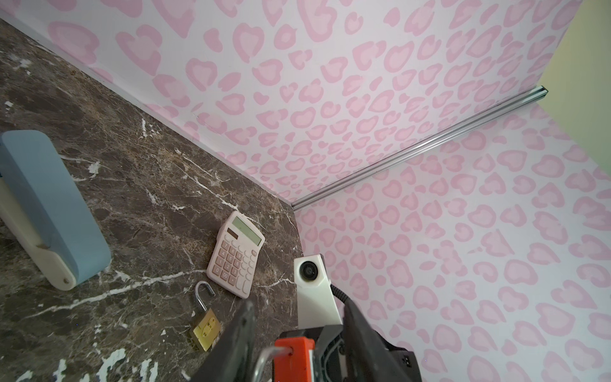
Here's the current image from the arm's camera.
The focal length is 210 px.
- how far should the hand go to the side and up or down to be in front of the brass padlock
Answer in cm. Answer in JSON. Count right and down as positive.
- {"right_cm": -14.2, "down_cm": 25.4}
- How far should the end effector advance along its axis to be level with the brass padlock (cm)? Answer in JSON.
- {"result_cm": 15.5}
